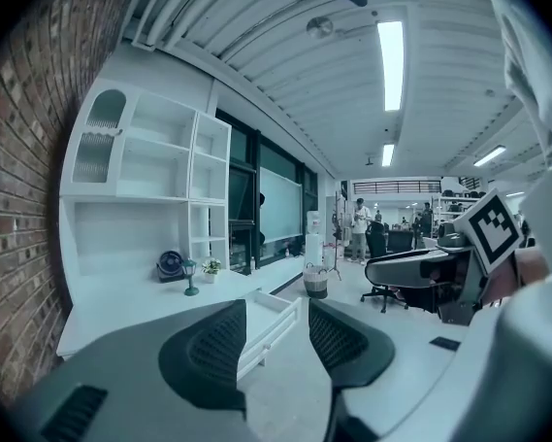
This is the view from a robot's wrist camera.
How far back from the lens is the point at (x=279, y=132)? No need to be exact. 2.4 m.
Find the real distance, not the image one, between the point at (x=287, y=217) and the point at (x=279, y=132). No need to be exact. 1.6 m.
Nearer to camera: the point at (x=287, y=217), or the point at (x=198, y=260)? The point at (x=198, y=260).
Is the point at (x=265, y=221) nearer to the camera than the point at (x=249, y=169), or the other way round? The point at (x=249, y=169).
Which one's further back, the point at (x=298, y=334) or the point at (x=160, y=113)? The point at (x=298, y=334).
In the actual world, the point at (x=265, y=221) is how far from the point at (x=160, y=113)? No need to be exact. 2.0 m.
How far is it from the point at (x=298, y=334) over to the point at (x=249, y=169)? No need to be exact. 2.2 m.
